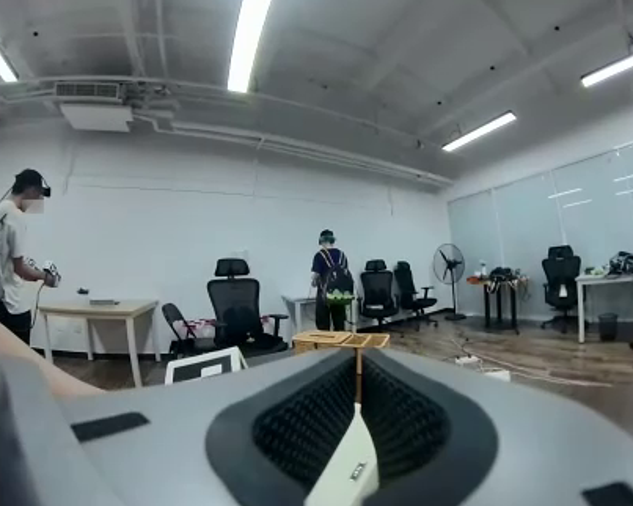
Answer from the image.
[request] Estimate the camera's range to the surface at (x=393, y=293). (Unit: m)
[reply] About 3.758 m
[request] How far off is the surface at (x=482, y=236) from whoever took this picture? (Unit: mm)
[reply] About 3587 mm
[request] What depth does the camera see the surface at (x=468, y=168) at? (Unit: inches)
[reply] About 151.0 in
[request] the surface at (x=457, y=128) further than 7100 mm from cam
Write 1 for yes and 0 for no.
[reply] 0
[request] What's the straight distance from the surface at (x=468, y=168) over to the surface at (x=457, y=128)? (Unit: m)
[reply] About 0.837 m
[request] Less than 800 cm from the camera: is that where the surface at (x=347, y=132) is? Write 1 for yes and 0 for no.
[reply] 1
